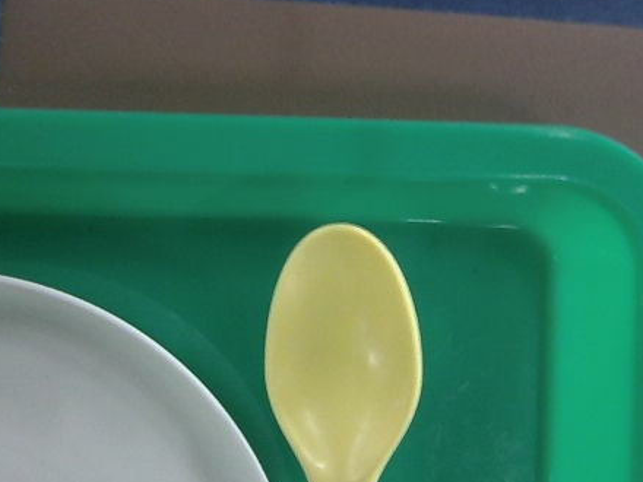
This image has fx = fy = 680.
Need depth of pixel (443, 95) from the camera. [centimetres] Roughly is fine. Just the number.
20
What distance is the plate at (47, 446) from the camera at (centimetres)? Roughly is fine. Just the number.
18
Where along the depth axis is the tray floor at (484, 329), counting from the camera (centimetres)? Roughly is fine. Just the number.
20
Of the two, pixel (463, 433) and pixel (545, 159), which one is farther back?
pixel (463, 433)
